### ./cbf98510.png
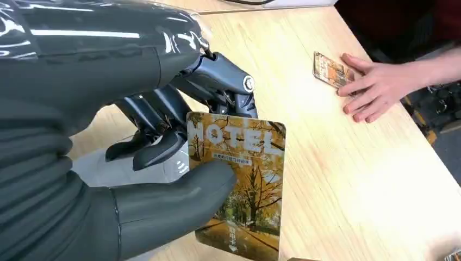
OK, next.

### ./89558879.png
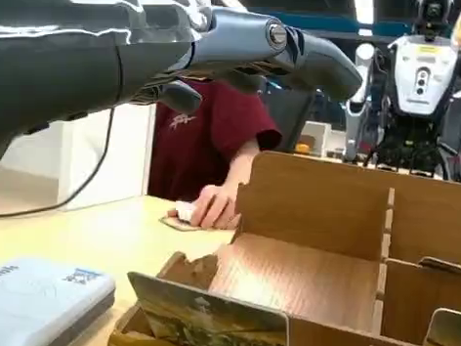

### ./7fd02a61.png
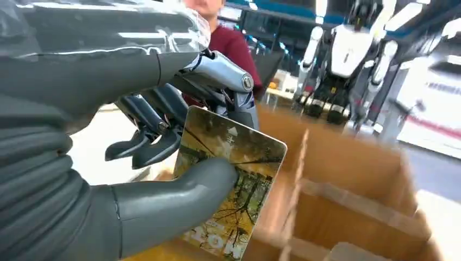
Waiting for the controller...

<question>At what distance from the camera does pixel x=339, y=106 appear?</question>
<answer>1886 mm</answer>
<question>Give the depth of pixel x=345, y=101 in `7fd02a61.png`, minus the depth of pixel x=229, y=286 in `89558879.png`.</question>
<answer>1614 mm</answer>
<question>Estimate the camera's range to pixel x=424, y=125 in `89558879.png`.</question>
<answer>1861 mm</answer>
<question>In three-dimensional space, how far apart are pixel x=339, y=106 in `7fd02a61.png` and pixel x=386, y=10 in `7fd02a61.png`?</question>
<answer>708 mm</answer>
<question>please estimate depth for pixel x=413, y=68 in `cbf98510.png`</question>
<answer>349 mm</answer>
